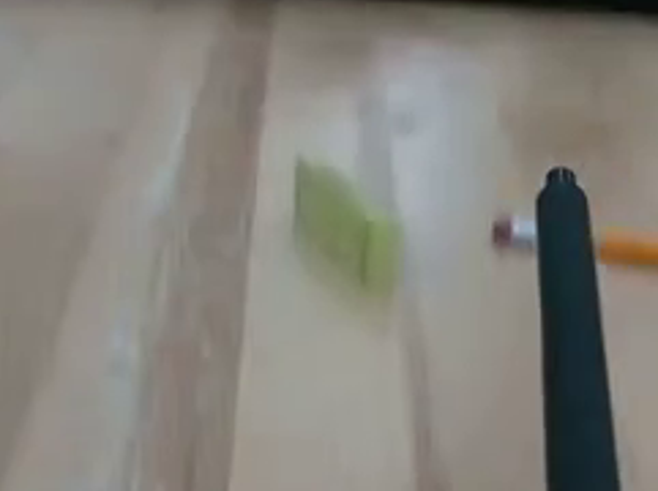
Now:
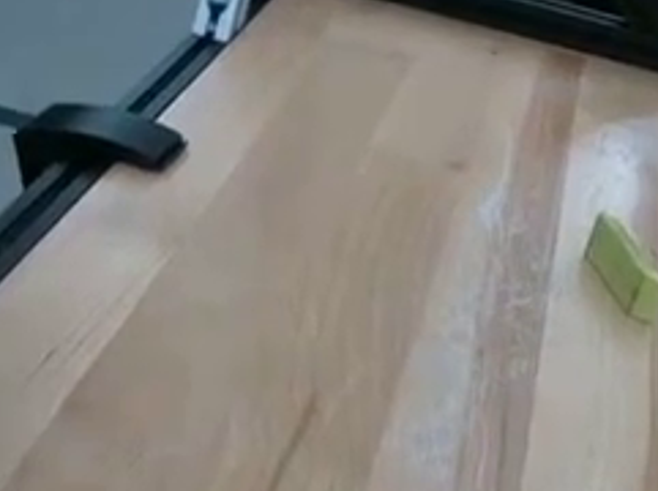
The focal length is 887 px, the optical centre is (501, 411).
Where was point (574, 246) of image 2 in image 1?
[279, 213]
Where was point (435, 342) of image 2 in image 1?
[74, 382]
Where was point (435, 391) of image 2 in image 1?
[75, 455]
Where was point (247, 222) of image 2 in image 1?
out of view
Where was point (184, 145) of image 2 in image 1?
out of view
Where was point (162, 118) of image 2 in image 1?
out of view
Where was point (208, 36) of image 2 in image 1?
out of view
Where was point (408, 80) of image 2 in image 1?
[36, 56]
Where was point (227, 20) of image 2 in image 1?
out of view
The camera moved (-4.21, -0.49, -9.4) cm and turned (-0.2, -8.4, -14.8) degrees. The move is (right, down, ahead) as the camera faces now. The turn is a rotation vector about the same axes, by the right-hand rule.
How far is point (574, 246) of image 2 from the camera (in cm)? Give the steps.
Same point in image 1: (279, 213)
Lens distortion: small
Without the rotation = (279, 213) rotated by (0.2, 8.4, 14.8) degrees = (468, 181)
Shift in x = 468 - 574 = -106 px
Pixels from centre = 468 - 501 = -33 px
Depth = (focal length * move right - pixels from centre * move ahead) / shift = (887 * (-4.21) - (-33) * (-9.4)) / (-106) = (-3734.27 - 310.2) / (-106) = -4044.47 / (-106) = 38.2 cm
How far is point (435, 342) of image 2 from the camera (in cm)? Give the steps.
Same point in image 1: (74, 382)
Lens distortion: small
Without the rotation = (74, 382) rotated by (0.2, 8.4, 14.8) degrees = (244, 295)
Shift in x = 244 - 435 = -191 px
Pixels from centre = 244 - 501 = -257 px
Depth = (focal length * move right - pixels from centre * move ahead) / shift = (887 * (-4.21) - (-257) * (-9.4)) / (-191) = (-3734.27 - 2415.8) / (-191) = -6150.07 / (-191) = 32.2 cm
